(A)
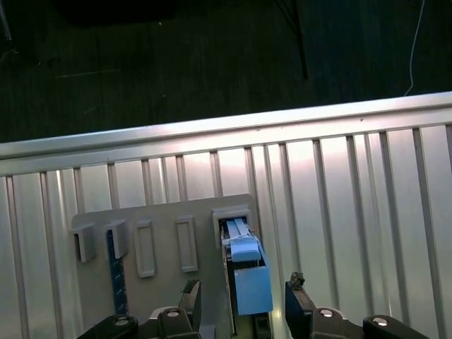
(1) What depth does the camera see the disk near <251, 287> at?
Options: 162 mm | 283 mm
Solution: 162 mm
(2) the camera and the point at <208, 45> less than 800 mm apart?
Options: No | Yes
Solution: No
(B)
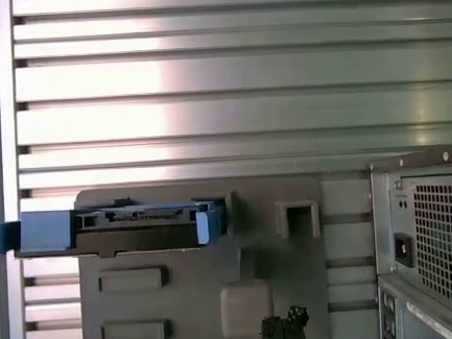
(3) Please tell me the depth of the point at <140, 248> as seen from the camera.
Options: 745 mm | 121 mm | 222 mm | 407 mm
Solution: 222 mm
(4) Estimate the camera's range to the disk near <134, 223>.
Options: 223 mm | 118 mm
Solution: 223 mm
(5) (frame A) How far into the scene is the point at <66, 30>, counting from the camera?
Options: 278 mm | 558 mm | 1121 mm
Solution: 1121 mm
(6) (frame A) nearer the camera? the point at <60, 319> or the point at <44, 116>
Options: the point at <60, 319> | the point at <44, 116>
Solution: the point at <60, 319>
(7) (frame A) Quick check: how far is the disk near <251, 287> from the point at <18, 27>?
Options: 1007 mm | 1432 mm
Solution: 1432 mm
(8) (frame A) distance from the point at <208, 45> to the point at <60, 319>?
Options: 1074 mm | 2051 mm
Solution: 1074 mm
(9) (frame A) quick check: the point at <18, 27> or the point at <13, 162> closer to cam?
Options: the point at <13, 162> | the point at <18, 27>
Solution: the point at <13, 162>
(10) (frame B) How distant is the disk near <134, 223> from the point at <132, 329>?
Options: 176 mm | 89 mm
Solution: 176 mm
